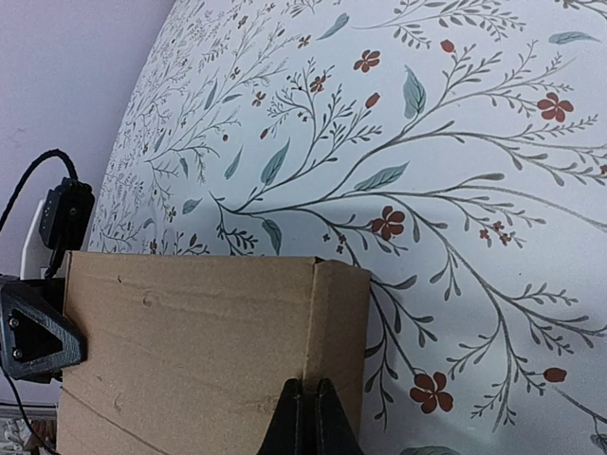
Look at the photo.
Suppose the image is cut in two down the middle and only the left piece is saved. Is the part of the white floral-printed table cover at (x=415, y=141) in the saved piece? No.
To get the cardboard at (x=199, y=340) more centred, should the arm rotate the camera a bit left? Yes.
